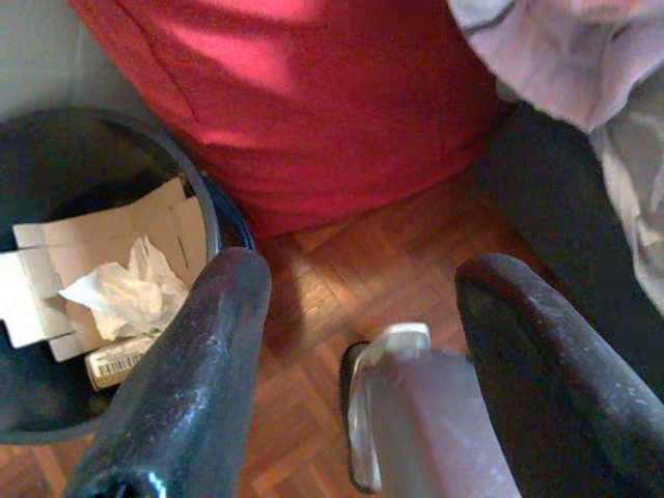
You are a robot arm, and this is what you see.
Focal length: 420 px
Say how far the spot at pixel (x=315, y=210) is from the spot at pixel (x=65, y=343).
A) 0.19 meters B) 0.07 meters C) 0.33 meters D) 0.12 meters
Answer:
C
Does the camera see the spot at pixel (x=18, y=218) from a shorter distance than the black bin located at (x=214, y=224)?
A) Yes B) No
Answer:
B
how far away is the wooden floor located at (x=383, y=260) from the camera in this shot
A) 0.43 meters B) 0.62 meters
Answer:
B
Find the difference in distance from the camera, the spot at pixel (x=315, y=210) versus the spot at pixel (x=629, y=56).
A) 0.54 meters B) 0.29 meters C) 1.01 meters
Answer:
B
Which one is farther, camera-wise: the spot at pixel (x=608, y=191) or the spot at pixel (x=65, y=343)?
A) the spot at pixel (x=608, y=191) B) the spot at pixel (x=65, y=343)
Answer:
B
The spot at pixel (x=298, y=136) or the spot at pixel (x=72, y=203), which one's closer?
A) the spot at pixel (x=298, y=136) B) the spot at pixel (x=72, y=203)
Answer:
A
